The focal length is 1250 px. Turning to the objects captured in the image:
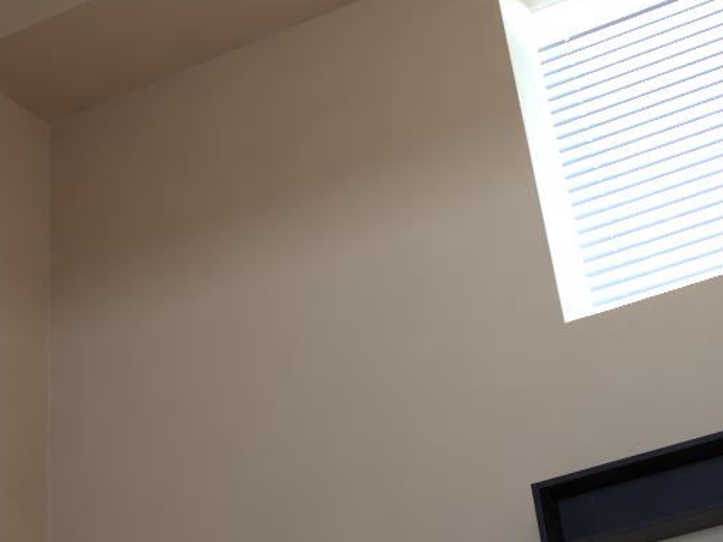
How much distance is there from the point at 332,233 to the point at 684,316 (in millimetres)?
1401

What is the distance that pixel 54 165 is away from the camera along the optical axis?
217 inches

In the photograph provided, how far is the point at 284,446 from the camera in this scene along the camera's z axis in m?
4.45

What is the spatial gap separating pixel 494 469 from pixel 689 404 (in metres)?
0.67

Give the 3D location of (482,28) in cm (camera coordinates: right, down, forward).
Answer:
(46, -92, 471)

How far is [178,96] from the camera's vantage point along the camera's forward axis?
532 centimetres

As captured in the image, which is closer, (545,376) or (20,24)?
(20,24)

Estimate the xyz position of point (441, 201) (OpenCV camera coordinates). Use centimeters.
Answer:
(29, -25, 451)

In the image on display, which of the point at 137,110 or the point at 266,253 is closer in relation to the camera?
the point at 266,253

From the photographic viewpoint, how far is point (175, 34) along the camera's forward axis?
5133mm

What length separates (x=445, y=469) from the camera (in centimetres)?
413

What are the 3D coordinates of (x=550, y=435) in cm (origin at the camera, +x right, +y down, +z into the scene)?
(60, 53, 399)

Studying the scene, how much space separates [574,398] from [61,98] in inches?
105

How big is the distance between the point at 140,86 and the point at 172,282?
0.97 meters

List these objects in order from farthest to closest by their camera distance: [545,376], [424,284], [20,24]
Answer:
[424,284], [545,376], [20,24]

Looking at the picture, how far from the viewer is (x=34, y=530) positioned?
15.6 feet

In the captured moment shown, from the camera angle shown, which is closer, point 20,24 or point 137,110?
point 20,24

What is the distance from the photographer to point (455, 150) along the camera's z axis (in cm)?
457

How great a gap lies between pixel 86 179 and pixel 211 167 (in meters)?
0.62

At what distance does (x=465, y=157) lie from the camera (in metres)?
4.54

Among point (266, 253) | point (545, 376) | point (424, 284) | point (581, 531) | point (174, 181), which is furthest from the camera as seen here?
point (174, 181)

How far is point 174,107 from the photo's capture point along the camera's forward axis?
17.4 ft

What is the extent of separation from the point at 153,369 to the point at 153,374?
0.07 ft
